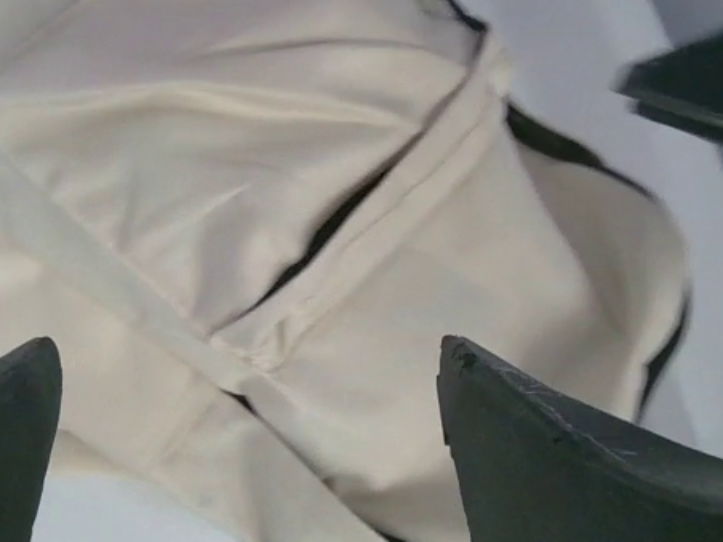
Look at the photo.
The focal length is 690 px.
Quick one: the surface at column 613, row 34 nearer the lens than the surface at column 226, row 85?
no
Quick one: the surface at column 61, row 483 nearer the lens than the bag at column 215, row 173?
no
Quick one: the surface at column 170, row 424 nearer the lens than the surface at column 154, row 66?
no
